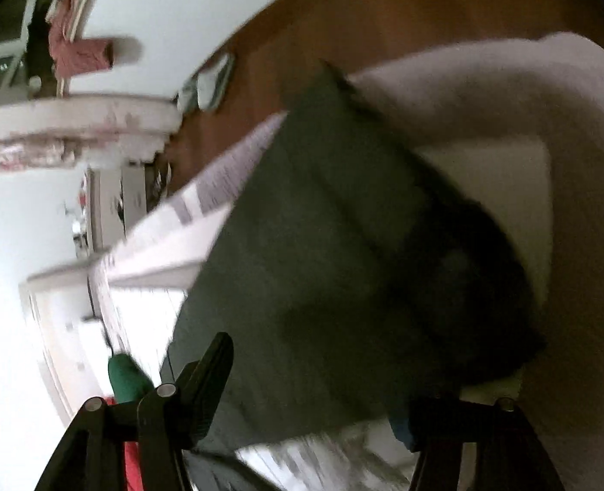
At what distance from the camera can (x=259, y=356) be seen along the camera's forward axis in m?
0.15

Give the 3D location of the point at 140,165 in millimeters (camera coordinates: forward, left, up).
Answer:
(1279, 934, 489)

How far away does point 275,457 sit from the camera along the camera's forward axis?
15.7 centimetres

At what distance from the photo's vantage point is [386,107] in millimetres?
100

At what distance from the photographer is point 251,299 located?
15.0 centimetres

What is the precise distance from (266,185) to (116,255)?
407 millimetres

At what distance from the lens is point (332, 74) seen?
109 mm

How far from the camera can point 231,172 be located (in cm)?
16.4

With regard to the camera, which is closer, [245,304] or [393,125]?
[393,125]

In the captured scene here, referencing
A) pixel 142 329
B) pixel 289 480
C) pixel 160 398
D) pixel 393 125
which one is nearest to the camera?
pixel 160 398

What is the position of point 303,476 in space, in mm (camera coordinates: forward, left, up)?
(141, -2, -172)

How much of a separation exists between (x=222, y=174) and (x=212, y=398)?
0.14m

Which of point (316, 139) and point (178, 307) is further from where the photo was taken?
point (178, 307)

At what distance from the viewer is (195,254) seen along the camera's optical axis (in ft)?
0.66

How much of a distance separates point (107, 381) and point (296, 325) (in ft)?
4.43

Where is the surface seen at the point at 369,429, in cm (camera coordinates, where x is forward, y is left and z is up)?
(10.6, -3.5, -9.1)

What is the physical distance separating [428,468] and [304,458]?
0.14 meters

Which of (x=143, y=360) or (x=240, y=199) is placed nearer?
(x=240, y=199)

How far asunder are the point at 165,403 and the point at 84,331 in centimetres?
131.8

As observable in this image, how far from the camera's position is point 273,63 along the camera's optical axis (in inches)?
27.46

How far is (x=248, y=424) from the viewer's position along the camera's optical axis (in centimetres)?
16.4

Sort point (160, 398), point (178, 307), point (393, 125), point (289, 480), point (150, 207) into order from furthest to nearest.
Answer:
1. point (150, 207)
2. point (178, 307)
3. point (289, 480)
4. point (393, 125)
5. point (160, 398)

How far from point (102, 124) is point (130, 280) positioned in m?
1.23
